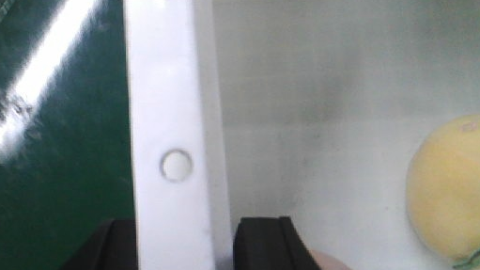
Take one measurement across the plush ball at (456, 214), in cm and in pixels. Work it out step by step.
Real size: about 8.4 cm
Edge pixels: (456, 119), (456, 268)
Size in the image = 268 - 119 = 149 px
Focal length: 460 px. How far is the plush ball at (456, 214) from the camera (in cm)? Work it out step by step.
Distance from the camera = focal length * real size / size in the image = 460 * 8.4 / 149 = 25.9 cm
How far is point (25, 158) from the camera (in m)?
0.345
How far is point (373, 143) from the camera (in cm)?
31.0
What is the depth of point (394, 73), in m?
0.328
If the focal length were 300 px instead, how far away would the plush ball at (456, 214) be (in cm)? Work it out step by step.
Distance from the camera = focal length * real size / size in the image = 300 * 8.4 / 149 = 16.9 cm
